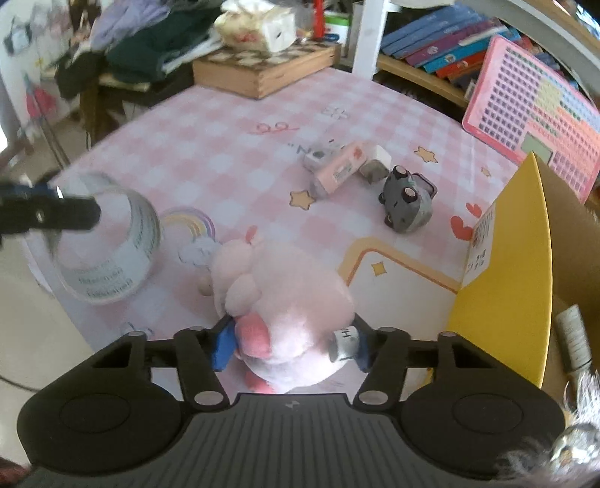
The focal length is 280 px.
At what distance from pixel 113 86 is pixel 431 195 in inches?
23.81

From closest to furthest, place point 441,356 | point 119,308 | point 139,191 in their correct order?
1. point 441,356
2. point 119,308
3. point 139,191

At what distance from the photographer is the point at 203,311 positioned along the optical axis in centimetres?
19.8

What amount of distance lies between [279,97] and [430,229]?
0.291m

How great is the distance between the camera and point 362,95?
0.413 metres

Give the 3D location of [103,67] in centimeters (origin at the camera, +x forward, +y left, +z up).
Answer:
(41.8, 41.8, 40.9)

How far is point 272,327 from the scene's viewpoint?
0.350 ft

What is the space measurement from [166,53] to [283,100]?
24.0 cm

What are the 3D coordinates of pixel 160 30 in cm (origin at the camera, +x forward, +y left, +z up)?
(38.1, 25.9, 43.5)

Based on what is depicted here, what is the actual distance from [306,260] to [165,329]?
126mm

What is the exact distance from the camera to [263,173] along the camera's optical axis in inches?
11.12

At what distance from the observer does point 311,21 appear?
0.441 meters

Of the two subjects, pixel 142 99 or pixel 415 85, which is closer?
pixel 142 99

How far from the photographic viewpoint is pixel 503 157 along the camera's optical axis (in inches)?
14.65

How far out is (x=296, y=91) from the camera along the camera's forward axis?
400mm

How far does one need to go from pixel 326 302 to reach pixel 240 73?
1.238 ft

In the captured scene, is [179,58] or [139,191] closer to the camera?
[139,191]

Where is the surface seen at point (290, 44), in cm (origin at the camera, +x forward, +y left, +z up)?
(40.8, 0.0, 37.1)

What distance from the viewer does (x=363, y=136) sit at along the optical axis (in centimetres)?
33.8

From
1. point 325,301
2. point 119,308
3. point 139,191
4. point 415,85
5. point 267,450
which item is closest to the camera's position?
point 267,450

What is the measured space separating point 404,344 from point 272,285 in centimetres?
6.1

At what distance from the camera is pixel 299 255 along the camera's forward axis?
0.134 meters
